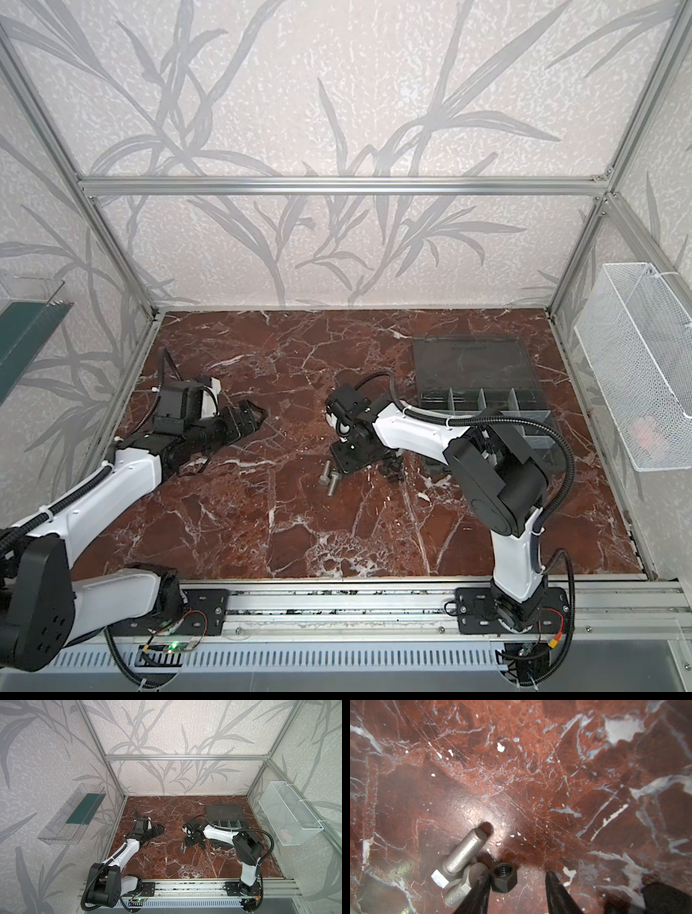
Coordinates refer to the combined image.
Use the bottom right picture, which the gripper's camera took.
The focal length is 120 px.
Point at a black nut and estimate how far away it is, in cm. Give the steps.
Position in the image: (503, 878)
Opposite edges: (492, 878), (517, 876)
Size in the image = sqrt((517 - 492)^2 + (878 - 876)^2) = 25 px
Physical size ≈ 1.8 cm
Depth = focal length * physical size / size in the image = 120 * 1.8 / 25 = 8.6 cm
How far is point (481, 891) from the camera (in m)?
0.07
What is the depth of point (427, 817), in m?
0.12
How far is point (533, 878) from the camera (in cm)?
10.6
